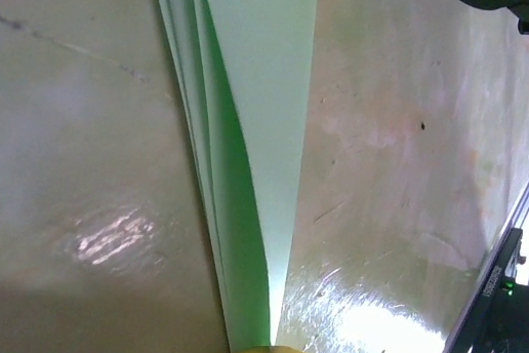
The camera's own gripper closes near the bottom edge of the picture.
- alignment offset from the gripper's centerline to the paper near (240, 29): 0.2 inches left / 2.6 inches up.
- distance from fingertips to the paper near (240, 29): 2.7 inches.
